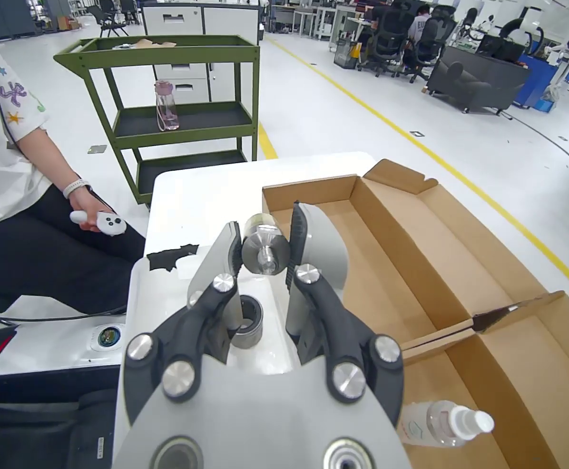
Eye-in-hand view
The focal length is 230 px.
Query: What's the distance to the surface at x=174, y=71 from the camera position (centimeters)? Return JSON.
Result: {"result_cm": 147.1}
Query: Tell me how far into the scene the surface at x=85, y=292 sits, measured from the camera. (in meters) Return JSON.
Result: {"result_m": 0.507}
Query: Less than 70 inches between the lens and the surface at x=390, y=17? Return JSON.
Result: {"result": false}
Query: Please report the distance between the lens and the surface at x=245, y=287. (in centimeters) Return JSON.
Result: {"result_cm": 37.6}
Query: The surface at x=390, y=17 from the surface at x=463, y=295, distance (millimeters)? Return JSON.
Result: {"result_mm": 4237}
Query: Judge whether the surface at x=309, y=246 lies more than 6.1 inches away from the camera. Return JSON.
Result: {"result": false}
